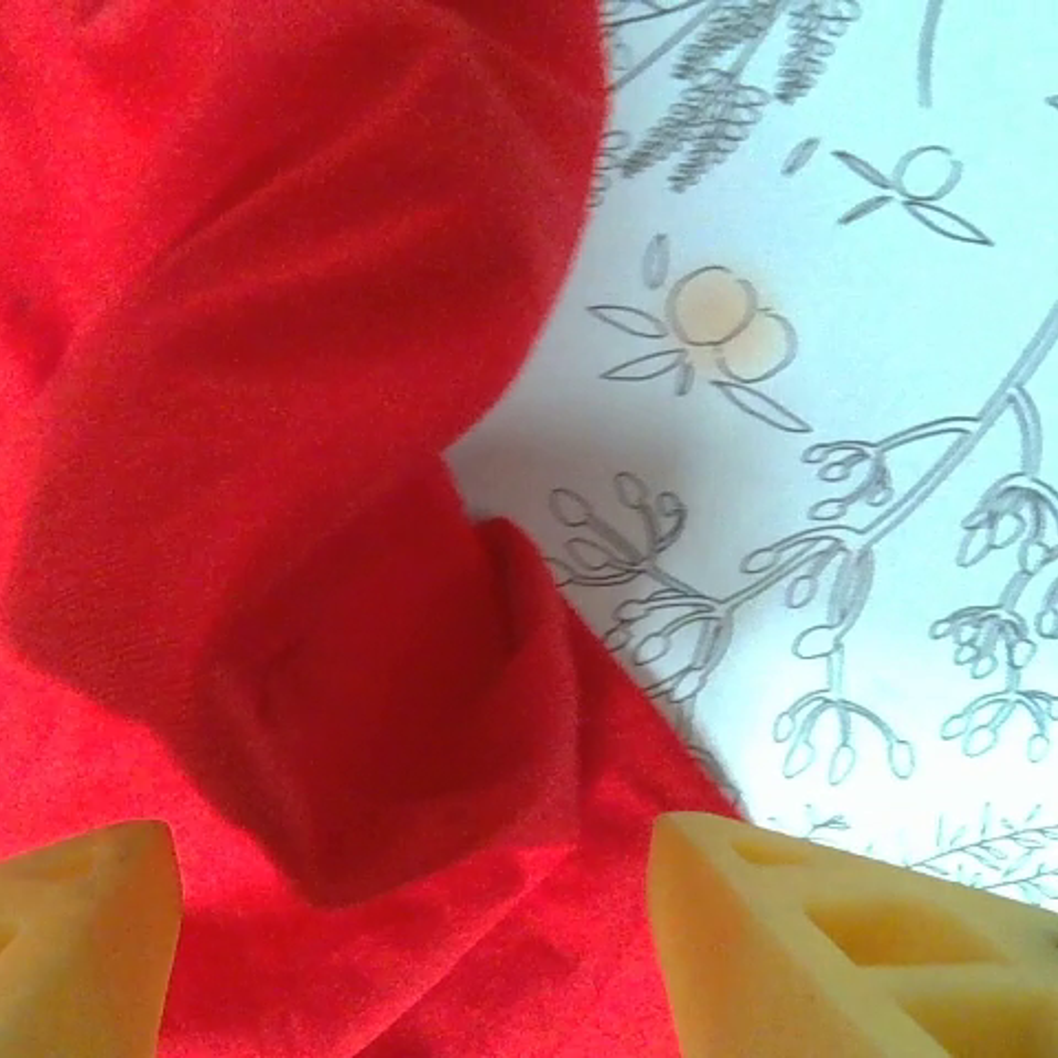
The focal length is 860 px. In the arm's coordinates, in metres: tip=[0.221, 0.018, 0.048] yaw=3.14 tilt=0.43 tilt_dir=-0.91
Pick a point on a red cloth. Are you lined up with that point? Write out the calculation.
Red cloth: pixel (168, 281)
Spot straight below the gripper: (432, 822)
Offset right in the image ≈ -0.019 m
Offset up in the image ≈ 0.061 m
Image right, in the arm's axes = (cos(yaw), sin(yaw)) = (cos(3.14), sin(3.14)) = (-1.000, 0.002)
Image up, in the arm's axes = (-sin(yaw), cos(yaw)) = (-0.002, -1.000)
Move = offset right · image right + offset up · image up = -0.019 · (-1.000, 0.002) + 0.061 · (-0.002, -1.000) = (0.019, -0.061) m
New position = tip + move = (0.221, 0.018) + (0.019, -0.061) = (0.240, -0.043) m
Distance to move = √(0.019² + (-0.061)²) = 0.064 m
Lined up (within 0.02 m)? 0.064 ≥ 0.02, so no
